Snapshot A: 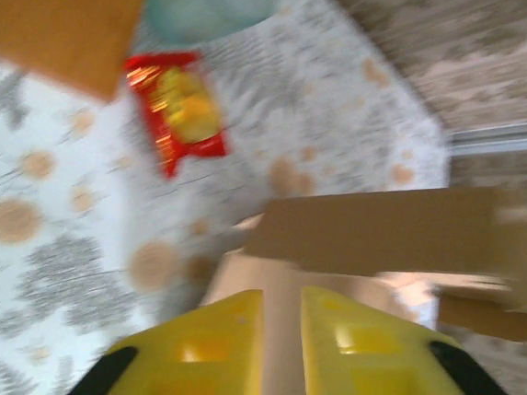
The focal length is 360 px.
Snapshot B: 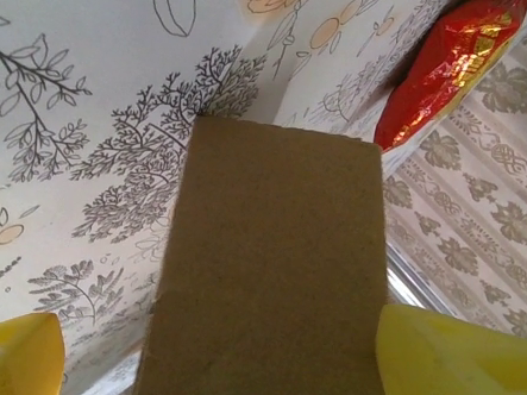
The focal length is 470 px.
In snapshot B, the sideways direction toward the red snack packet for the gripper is right.
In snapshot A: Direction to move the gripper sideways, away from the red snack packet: right.
